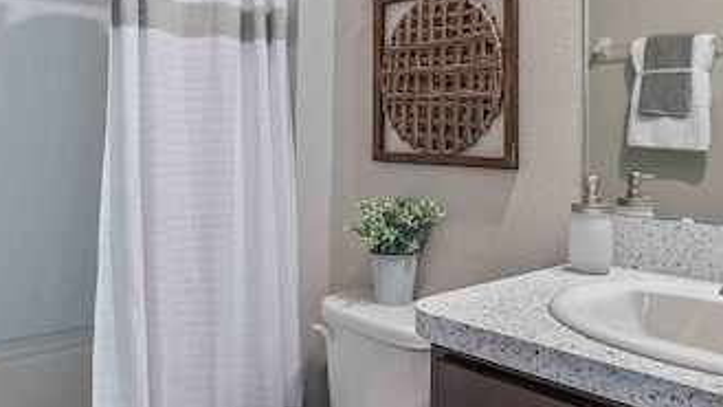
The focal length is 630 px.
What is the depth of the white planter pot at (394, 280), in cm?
155.8
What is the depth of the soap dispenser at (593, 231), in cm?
123.0
